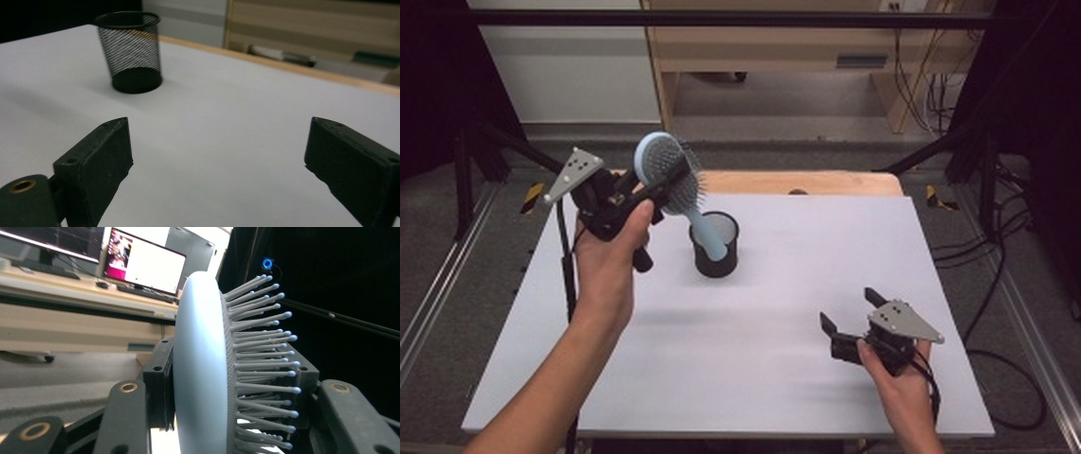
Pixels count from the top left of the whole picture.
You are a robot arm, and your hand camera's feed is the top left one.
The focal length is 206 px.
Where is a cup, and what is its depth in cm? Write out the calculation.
Pixel: (131, 52)
Edges: (104, 53), (159, 51)
Size in pixels = √((159 - 104)² + (53 - 51)²) = 55 px
True size ≈ 7.5 cm
Distance = focal length × true size / size in pixels = 206 × 7.5 / 55 = 28.1 cm
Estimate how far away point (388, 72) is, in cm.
114.7
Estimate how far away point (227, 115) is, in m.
0.275
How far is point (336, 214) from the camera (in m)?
0.170
